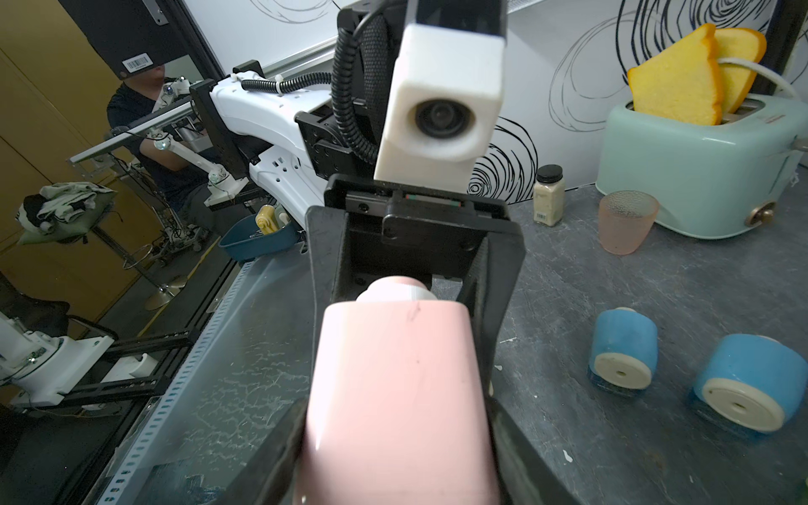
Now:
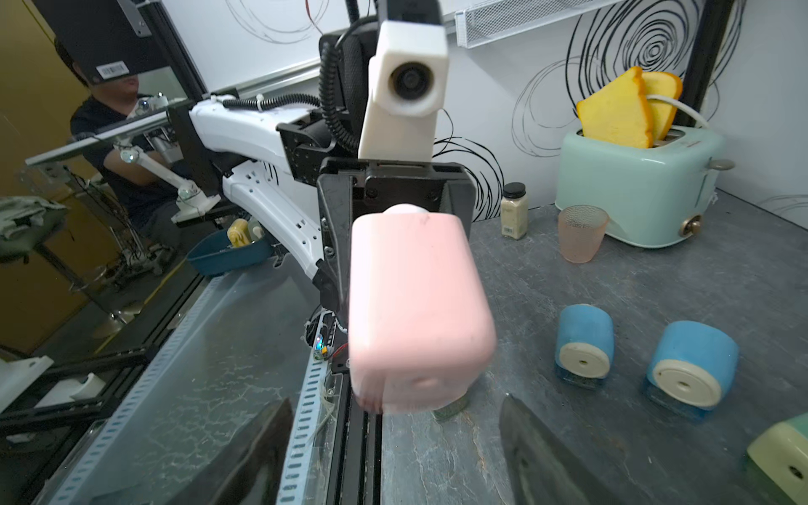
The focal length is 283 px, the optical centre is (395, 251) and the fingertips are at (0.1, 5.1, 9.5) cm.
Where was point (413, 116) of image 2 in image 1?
[443, 159]
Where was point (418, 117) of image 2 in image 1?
[449, 161]
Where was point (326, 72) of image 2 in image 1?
[340, 68]
